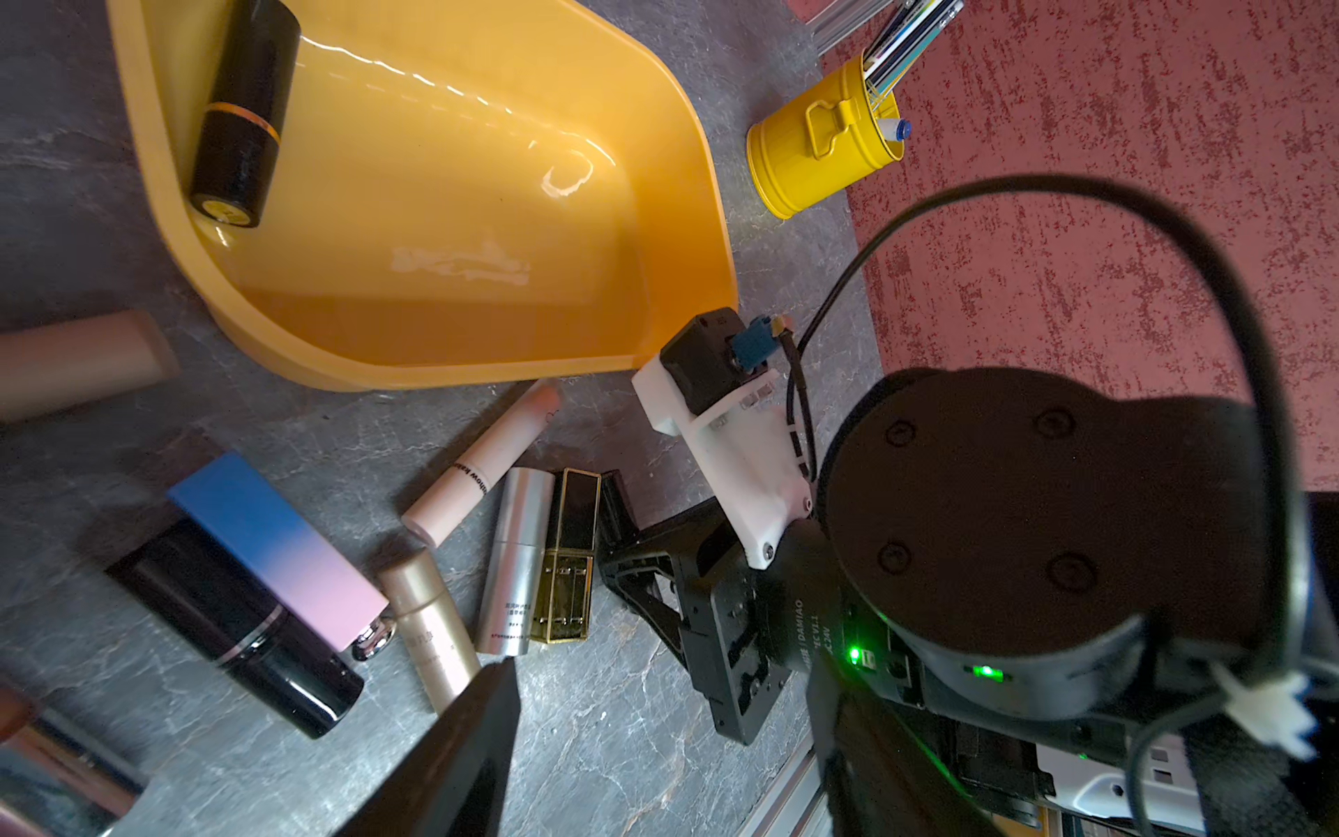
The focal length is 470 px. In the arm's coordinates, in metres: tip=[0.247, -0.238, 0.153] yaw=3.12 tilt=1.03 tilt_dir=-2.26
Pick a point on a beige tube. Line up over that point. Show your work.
Beige tube: pixel (448, 501)
Spot straight below the gripper: (426, 622)
Offset right in the picture ≈ 0.003 m
Offset up in the picture ≈ 0.044 m
Picture right, in the arm's axes = (cos(yaw), sin(yaw)) = (cos(3.12), sin(3.12)) = (-1.000, 0.022)
Picture up, in the arm's axes = (-sin(yaw), cos(yaw)) = (-0.022, -1.000)
Move = offset right × picture right + offset up × picture up = 0.003 × (-1.000, 0.022) + 0.044 × (-0.022, -1.000) = (-0.004, -0.044) m
Target = tip + move = (0.247, -0.238) + (-0.004, -0.044) = (0.243, -0.282) m
Distance to move = √((-0.004)² + (-0.044)²) = 0.044 m
Lined up before moving (within 0.02 m)? 0.044 ≥ 0.02, so no
